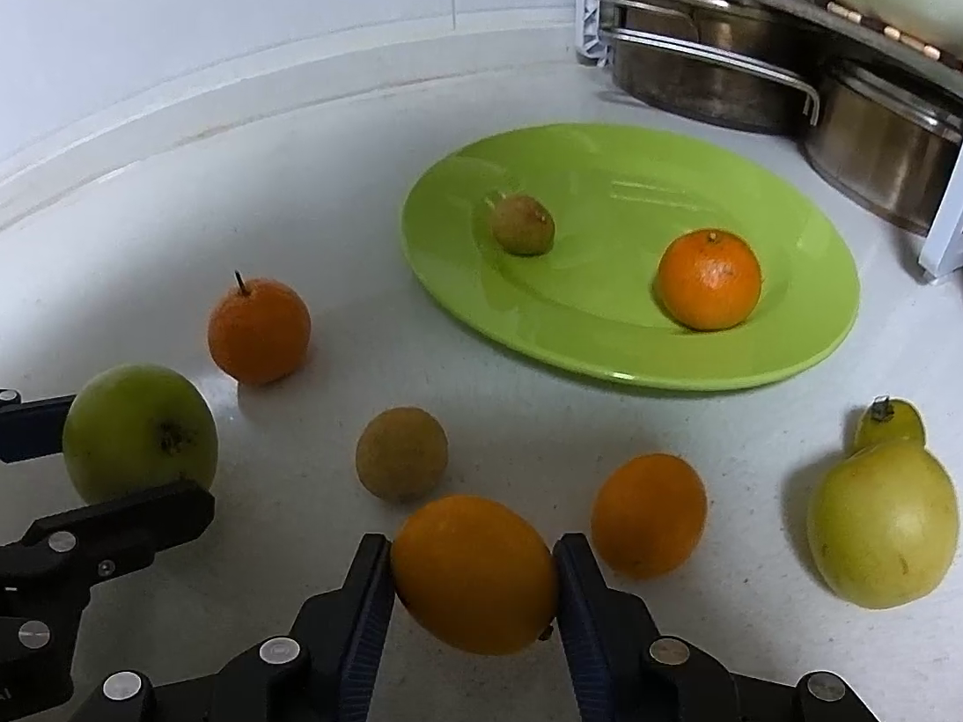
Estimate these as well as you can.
> Pick the nearer of the white counter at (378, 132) and the mandarin.
(A) the white counter (B) the mandarin
(B)
> Pick the nearer of the yellow-green pear-like fruit at (883, 524) and the green plate.
(A) the green plate (B) the yellow-green pear-like fruit
(B)
> Pick the nearer of the stemmed orange at (259, 330) and the small brownish fruit at (523, 224).
(A) the stemmed orange (B) the small brownish fruit
(A)
> Pick the nearer of the round brown fruit at (401, 453) and the smaller orange at (650, 515).
(A) the smaller orange (B) the round brown fruit
(A)
> width of the round brown fruit at (401, 453)?
(A) 2.7 centimetres (B) 1.5 centimetres
(A)
> width of the small brownish fruit at (523, 224)?
(A) 4.5 centimetres (B) 7.2 centimetres (C) 2.8 centimetres
(C)
